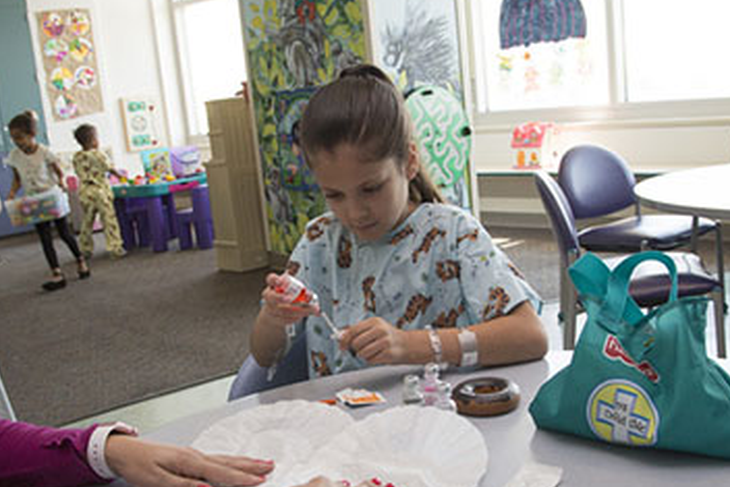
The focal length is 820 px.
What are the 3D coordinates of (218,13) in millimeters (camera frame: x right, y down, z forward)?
(-1768, -2785, 10177)

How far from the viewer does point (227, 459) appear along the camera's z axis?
1.01 metres

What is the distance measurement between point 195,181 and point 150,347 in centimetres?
339

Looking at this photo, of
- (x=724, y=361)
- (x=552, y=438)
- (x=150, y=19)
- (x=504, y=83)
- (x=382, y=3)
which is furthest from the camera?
(x=150, y=19)

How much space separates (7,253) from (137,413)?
5.82m

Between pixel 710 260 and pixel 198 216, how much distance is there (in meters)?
4.39

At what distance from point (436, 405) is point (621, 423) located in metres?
0.29

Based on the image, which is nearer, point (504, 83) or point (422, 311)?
point (422, 311)

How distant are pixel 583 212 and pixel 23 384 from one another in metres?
2.75

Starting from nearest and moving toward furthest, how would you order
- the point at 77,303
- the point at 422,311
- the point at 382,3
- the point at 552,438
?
1. the point at 552,438
2. the point at 422,311
3. the point at 382,3
4. the point at 77,303

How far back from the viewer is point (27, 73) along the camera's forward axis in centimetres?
947

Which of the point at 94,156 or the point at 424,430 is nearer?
the point at 424,430

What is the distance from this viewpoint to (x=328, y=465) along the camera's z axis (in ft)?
3.28

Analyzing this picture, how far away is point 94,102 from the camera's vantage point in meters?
10.2

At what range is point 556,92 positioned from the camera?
259 inches

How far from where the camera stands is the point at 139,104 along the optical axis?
10.6m

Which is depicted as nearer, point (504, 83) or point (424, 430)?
point (424, 430)

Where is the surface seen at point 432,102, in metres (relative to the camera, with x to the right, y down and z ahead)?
(0.35, -0.73, 4.30)

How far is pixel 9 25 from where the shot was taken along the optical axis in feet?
30.8

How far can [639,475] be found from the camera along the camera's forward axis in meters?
0.90

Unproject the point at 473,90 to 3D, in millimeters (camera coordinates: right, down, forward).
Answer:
(941, -1314, 7098)

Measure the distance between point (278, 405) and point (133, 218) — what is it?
22.6 ft

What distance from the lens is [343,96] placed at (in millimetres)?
1486
